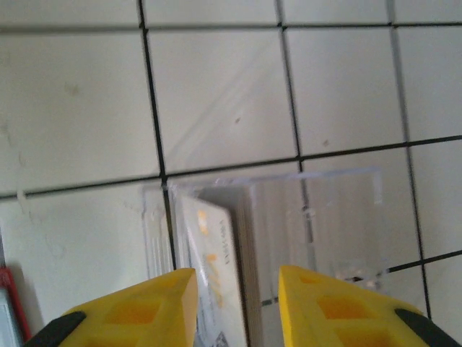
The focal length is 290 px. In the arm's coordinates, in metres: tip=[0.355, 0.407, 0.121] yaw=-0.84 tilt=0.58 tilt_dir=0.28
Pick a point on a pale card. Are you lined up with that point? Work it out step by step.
Pale card: at (213, 267)
Spot straight below the gripper: (215, 259)
Gap right in the picture ≈ 0.001 m
Gap up in the picture ≈ -0.006 m
Picture right, in the arm's axes = (cos(yaw), sin(yaw)) = (cos(-0.84), sin(-0.84)) = (0.667, -0.745)
Picture up, in the arm's axes = (-sin(yaw), cos(yaw)) = (0.745, 0.667)
Move = gap right × picture right + gap up × picture up = 0.001 × (0.667, -0.745) + (-0.006) × (0.745, 0.667) = (-0.004, -0.005) m
Goal = tip + move = (0.355, 0.407) + (-0.004, -0.005) = (0.351, 0.402) m
Length of the move = √((-0.004)² + (-0.005)²) = 0.006 m
Lined up (within 0.02 m)? 0.006 < 0.02, so yes
